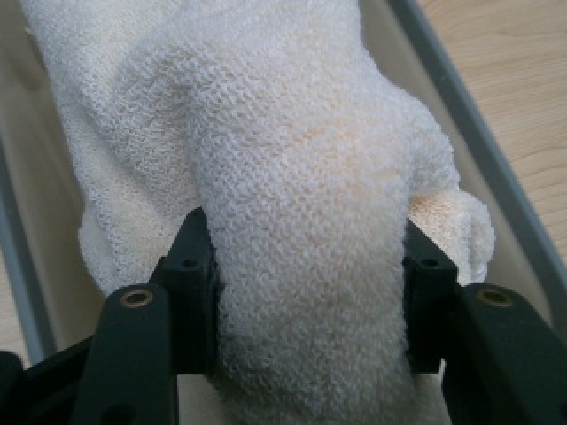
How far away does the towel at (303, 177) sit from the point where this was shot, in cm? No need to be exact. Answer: 8 centimeters
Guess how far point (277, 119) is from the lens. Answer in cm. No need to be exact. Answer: 8 centimeters
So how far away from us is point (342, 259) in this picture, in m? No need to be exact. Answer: 0.08 meters
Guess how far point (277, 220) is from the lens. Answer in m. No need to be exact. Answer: 0.08 meters
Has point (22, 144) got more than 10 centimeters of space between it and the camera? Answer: yes
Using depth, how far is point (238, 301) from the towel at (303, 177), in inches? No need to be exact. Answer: 1 inch
